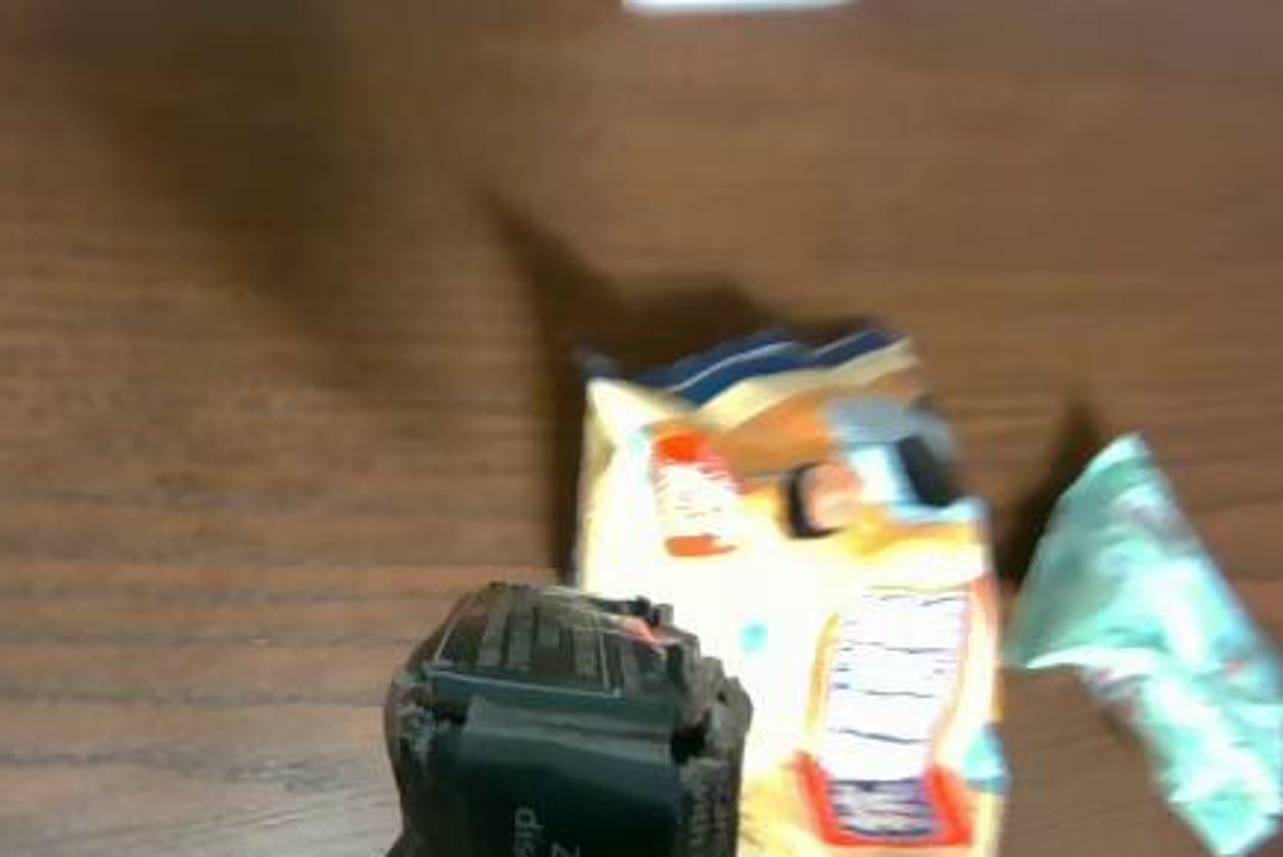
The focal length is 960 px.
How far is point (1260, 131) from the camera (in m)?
0.326
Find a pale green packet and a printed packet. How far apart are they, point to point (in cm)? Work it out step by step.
Pale green packet: at (1131, 616), depth ≈ 26.8 cm
Printed packet: at (778, 513), depth ≈ 20.4 cm
Gap across the image ≈ 11.9 cm
Depth gap = 26.8 − 20.4 = 6.4 cm
Total distance = √(gap across the image² + depth gap²) = √(11.9² + 6.4²) = 13.5 cm
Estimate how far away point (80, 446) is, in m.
0.213
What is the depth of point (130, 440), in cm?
21.6
